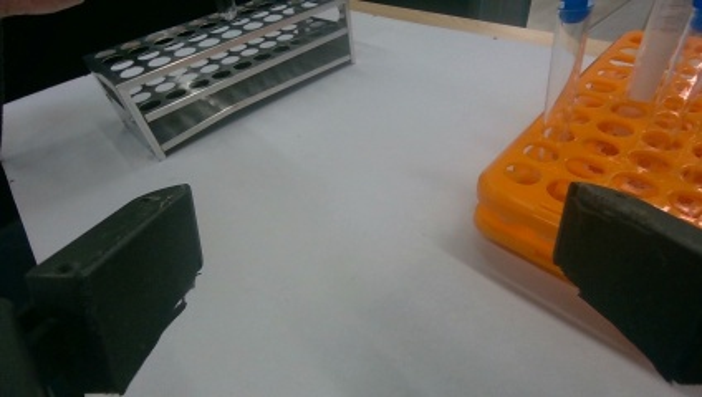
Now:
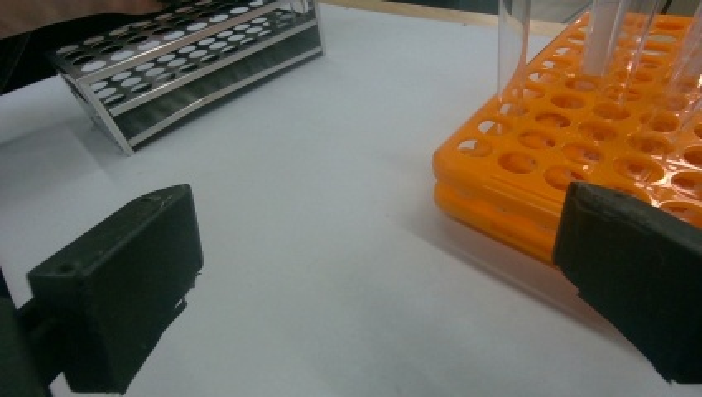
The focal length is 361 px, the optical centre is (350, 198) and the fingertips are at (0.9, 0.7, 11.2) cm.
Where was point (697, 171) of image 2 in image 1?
out of view
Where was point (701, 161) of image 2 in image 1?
out of view
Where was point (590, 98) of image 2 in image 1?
[638, 125]
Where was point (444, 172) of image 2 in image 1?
[488, 196]
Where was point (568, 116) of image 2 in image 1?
[617, 144]
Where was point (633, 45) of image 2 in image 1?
[689, 71]
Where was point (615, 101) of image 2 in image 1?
[665, 130]
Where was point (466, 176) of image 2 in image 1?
[513, 202]
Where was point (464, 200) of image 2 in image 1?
[506, 225]
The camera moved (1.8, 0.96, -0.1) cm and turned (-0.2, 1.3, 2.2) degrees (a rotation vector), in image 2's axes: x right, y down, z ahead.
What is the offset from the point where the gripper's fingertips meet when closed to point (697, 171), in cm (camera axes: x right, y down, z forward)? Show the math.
In image 1: out of view, so can't triangulate
Depth ≈ 15.4 cm
Right of the camera ≈ 15.0 cm
Down from the camera ≈ -1.2 cm
From the fingertips = (right, down, depth) - fingertips = (15.0, -1.2, 15.4) - (0.9, 0.7, 11.2) = (14.1, -1.9, 4.2) cm
Between the fingers? no
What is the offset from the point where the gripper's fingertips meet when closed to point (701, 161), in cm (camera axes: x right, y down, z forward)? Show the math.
In image 1: out of view, so can't triangulate
Depth ≈ 16.5 cm
Right of the camera ≈ 16.2 cm
Down from the camera ≈ -1.7 cm
From the fingertips = (right, down, depth) - fingertips = (16.2, -1.7, 16.5) - (0.9, 0.7, 11.2) = (15.3, -2.4, 5.3) cm
Between the fingers? no
